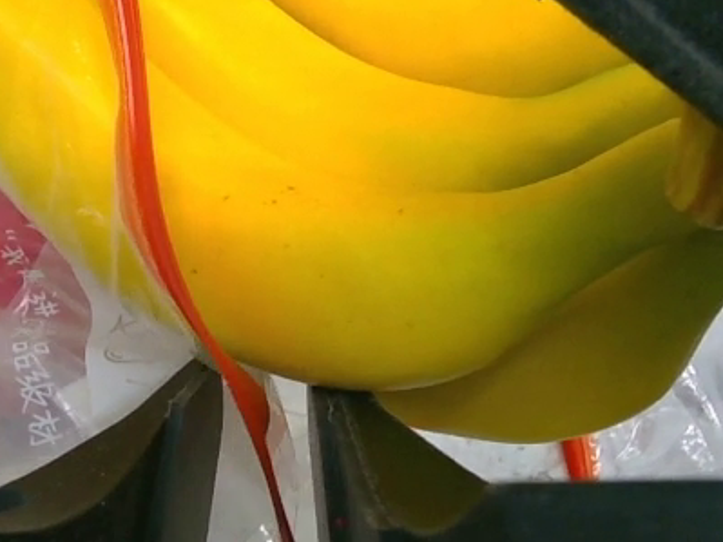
the spot at [669, 435] depth beyond the spot at [528, 488] ... 38.5 centimetres
camera depth of the spot at [232, 49] ... 12.5 centimetres
depth to the spot at [441, 278] ... 11.0 centimetres
3D distance between the spot at [466, 241] and the spot at [669, 435] ... 36.2 centimetres
the spot at [162, 15] range from camera ... 12.4 centimetres
